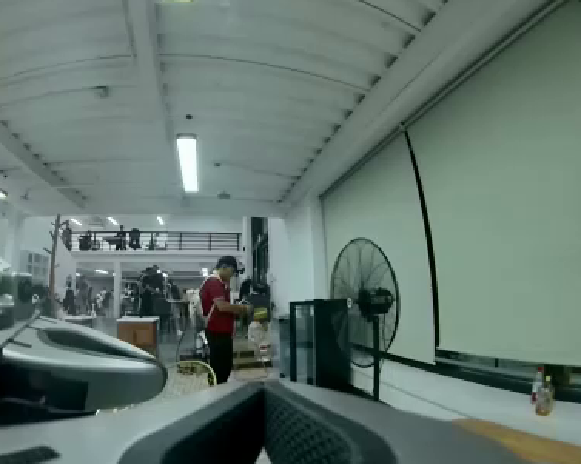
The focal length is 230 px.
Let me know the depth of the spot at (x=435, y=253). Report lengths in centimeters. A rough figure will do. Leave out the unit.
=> 173
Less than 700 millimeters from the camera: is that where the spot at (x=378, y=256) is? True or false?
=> False
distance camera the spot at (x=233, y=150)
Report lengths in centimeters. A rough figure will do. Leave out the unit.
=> 292
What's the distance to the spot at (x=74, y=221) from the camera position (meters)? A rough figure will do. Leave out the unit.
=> 3.82
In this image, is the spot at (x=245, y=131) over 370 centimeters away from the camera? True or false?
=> False
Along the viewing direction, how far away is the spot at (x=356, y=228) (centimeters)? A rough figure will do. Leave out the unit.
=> 277
